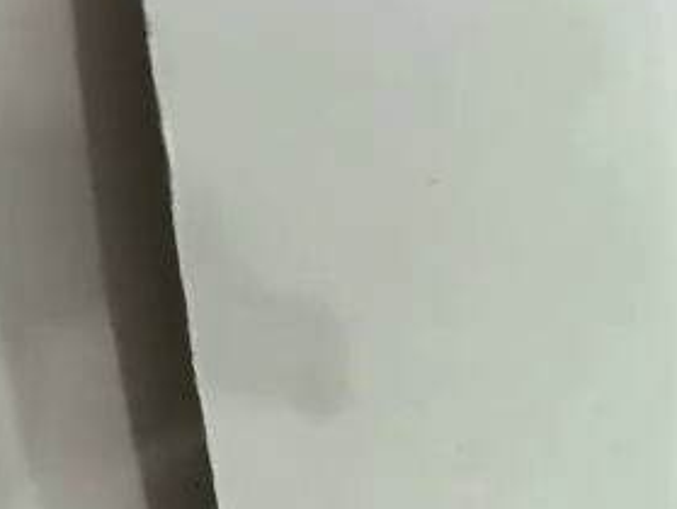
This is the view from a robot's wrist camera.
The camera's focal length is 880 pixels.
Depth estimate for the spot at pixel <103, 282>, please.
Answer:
It's about 193 millimeters away.
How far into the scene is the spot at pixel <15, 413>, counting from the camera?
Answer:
176 millimeters or so.
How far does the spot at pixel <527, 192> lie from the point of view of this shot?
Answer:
It's about 193 millimeters away.
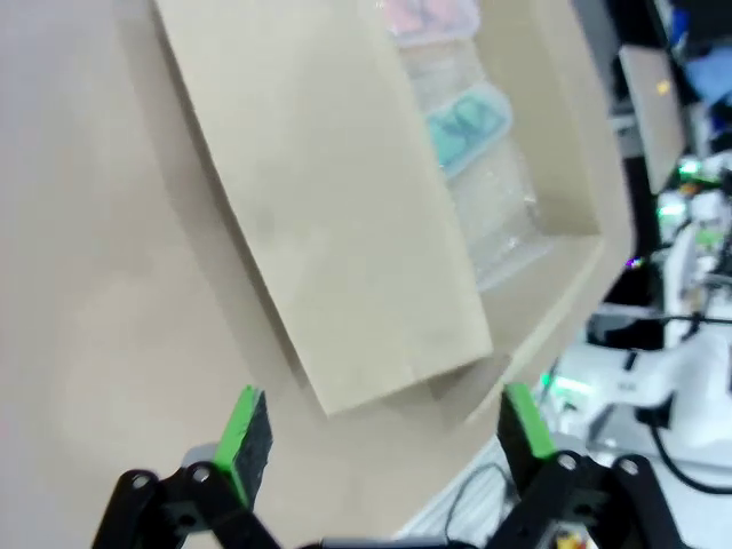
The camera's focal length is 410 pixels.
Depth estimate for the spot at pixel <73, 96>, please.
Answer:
It's about 201 millimeters away.
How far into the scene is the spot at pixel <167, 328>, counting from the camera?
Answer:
246 millimeters or so.
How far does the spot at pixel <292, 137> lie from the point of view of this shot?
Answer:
It's about 238 millimeters away.
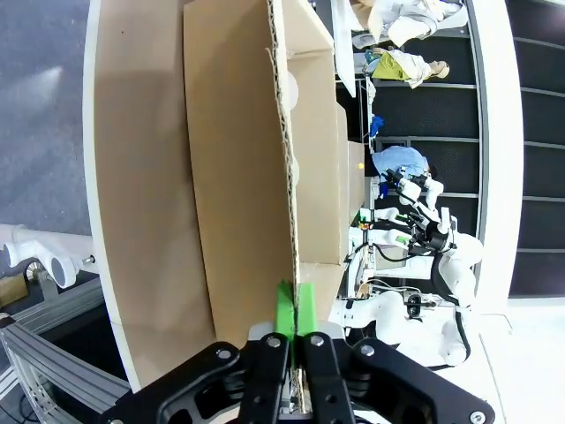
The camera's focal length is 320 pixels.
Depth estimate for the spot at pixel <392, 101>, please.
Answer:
It's about 4444 millimeters away.
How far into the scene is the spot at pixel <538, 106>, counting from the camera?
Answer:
3589 millimeters or so.
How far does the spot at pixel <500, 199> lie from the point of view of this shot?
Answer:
It's about 4135 millimeters away.
